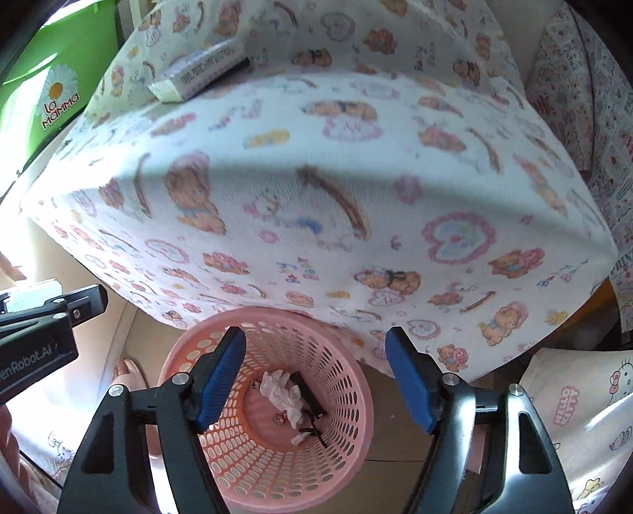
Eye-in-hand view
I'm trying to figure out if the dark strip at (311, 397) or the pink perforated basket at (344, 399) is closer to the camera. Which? The pink perforated basket is nearer the lens.
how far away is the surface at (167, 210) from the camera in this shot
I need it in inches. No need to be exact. Approximately 4 in.
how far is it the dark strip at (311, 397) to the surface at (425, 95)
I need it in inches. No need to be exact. The distance is about 18 in.
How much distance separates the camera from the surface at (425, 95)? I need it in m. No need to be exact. I'd say 0.13 m.
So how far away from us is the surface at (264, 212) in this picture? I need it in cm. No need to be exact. 9 cm or so.
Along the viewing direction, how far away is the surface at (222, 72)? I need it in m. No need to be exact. 0.14 m, roughly.
